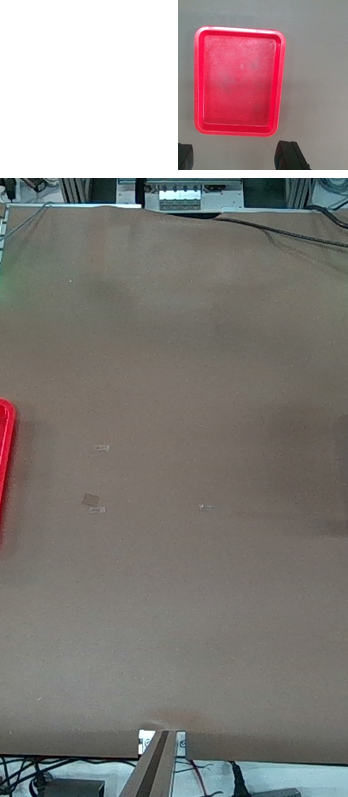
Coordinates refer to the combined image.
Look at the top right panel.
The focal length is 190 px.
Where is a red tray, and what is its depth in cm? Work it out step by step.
Location: (239, 80)
Edges: (234, 135), (240, 28)
Size in the image = sqrt((240 - 234)^2 + (135 - 28)^2) = 107 px
Physical size ≈ 32.7 cm
Distance = focal length * physical size / size in the image = 190 * 32.7 / 107 = 58.1 cm
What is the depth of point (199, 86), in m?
0.577
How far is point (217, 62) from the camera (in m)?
0.585
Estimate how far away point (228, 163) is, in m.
0.660
